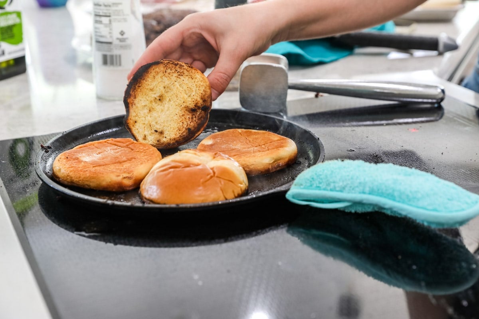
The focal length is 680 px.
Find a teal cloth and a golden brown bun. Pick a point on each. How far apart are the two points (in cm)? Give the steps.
Teal cloth: pixel (318, 48), depth ≈ 103.5 cm
Golden brown bun: pixel (106, 164), depth ≈ 59.4 cm
Difference across the image ≈ 29.3 cm
Depth difference = 103.5 - 59.4 = 44.1 cm
Straight-line distance = √(difference across the image² + depth difference²) = √(29.3² + 44.1²) = 52.9 cm
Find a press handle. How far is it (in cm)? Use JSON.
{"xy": [374, 89], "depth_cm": 79.0}
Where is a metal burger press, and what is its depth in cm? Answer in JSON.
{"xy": [276, 86], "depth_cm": 77.8}
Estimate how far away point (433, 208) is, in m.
0.53
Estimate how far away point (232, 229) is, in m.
0.54
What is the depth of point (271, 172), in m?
0.62
